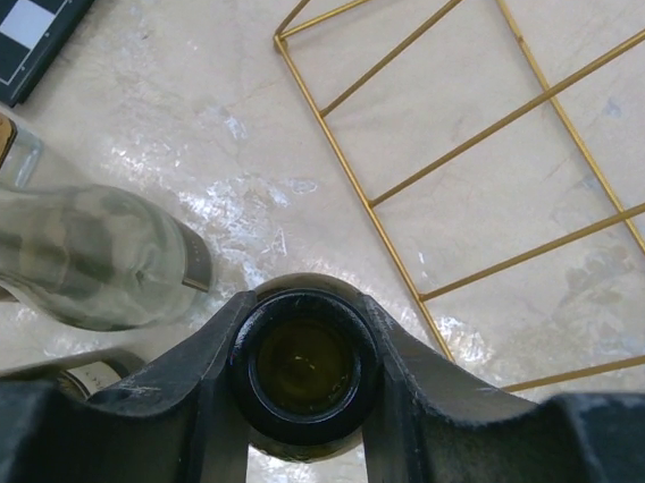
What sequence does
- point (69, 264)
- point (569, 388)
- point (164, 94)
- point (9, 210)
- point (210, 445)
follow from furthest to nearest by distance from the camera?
point (164, 94) > point (569, 388) > point (69, 264) > point (9, 210) > point (210, 445)

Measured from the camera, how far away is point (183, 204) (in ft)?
1.352

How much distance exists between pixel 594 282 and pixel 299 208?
0.252m

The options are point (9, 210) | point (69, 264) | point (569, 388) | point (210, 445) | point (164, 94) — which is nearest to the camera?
point (210, 445)

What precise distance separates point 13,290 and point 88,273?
3.0cm

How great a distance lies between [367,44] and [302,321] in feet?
1.238

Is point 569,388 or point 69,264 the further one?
point 569,388

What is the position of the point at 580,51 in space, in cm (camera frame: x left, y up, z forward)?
(-22.8, 16.8, 43.9)

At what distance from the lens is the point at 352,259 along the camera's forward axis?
409 mm

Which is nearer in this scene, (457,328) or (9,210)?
(9,210)

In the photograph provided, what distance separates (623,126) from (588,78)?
51mm

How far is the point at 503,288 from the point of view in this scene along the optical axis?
0.408 metres

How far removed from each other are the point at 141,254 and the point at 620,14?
1.512 ft

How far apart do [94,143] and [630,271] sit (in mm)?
464

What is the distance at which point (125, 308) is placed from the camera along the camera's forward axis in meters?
0.243

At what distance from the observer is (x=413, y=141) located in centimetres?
42.4

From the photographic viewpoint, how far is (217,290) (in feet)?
1.322

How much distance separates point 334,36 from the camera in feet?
1.429

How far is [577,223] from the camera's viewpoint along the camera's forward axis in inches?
16.41

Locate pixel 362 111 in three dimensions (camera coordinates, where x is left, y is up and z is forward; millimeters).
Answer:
(-34, 112, 427)

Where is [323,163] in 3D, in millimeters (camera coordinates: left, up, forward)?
(0, 66, 420)

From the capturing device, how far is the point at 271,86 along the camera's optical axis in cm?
42.8

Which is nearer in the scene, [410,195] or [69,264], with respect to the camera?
[69,264]
